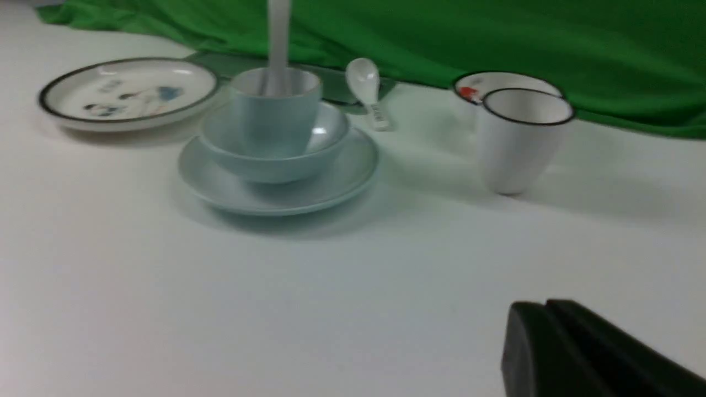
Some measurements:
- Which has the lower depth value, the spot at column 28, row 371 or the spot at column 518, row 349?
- the spot at column 518, row 349
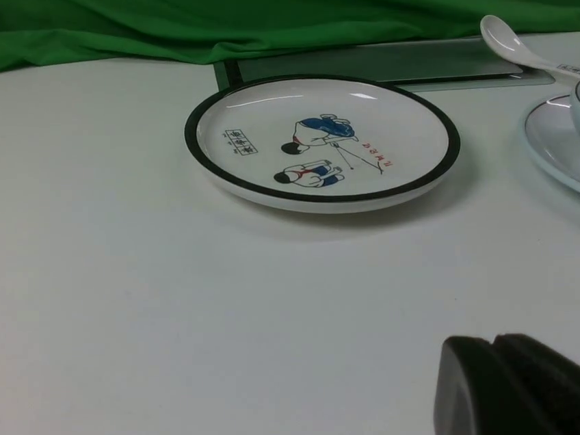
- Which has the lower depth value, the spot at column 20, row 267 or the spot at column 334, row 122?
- the spot at column 20, row 267
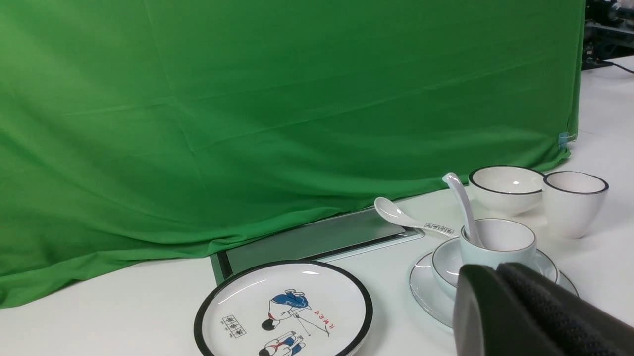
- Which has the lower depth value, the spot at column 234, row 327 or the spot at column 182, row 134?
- the spot at column 234, row 327
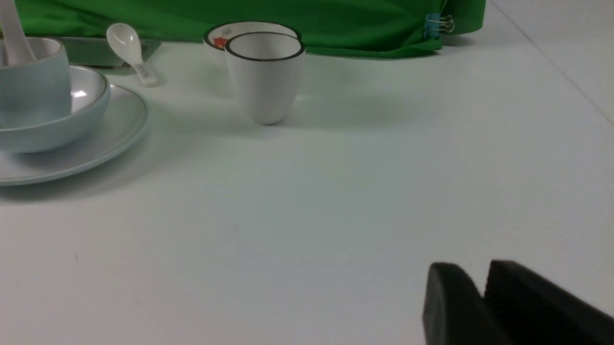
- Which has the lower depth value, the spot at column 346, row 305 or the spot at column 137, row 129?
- the spot at column 346, row 305
